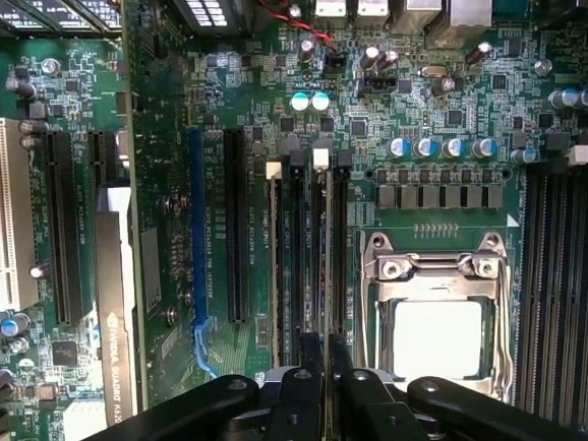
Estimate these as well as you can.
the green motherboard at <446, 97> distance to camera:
188 millimeters.
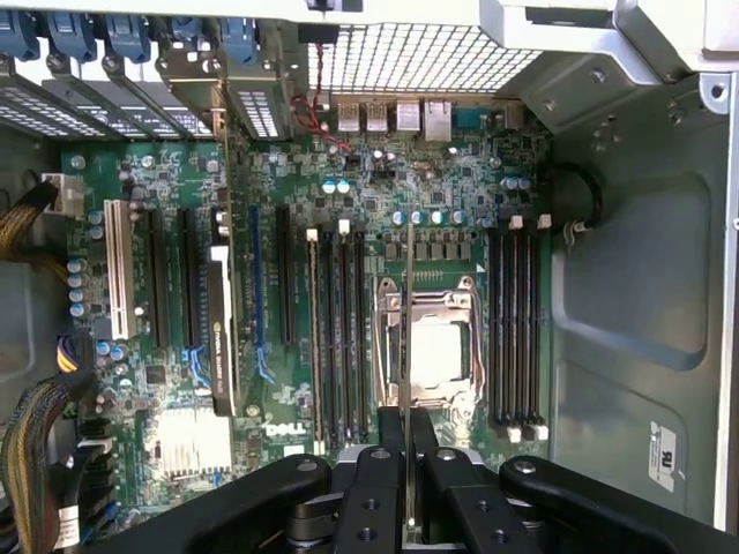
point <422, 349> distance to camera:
310 millimeters.
